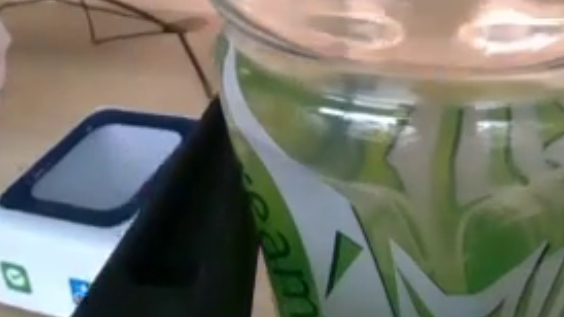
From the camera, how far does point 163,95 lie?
0.596 metres

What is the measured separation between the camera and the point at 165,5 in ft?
2.556

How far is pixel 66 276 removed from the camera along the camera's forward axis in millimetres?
340

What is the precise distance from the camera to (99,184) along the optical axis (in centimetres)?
37.1

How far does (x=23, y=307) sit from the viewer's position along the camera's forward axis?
36.4 centimetres

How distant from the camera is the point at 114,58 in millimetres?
681

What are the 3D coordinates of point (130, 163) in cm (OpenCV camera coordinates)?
(-7.9, 0.2, 38.0)

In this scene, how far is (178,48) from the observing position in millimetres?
682

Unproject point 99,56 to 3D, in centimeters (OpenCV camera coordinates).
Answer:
(-17.6, -10.2, 69.1)

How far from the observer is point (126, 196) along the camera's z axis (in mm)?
358

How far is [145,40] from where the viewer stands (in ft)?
2.336
